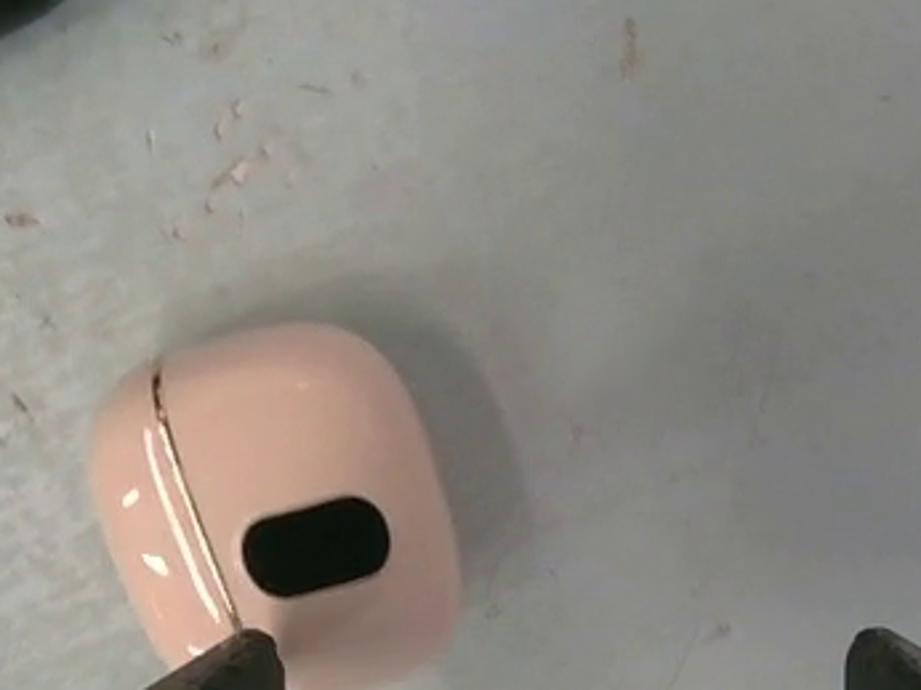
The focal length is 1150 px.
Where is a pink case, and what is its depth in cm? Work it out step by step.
Position in the image: (275, 518)
Endpoints: (117, 567), (436, 471)
Apparent size = sqrt((436 - 117)^2 + (567 - 471)^2) = 333 px
True size ≈ 4.3 cm
Distance from the camera = focal length * true size / apparent size = 1150 * 4.3 / 333 = 14.8 cm
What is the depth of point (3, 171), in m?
0.150
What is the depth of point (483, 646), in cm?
18.3
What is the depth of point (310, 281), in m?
0.159
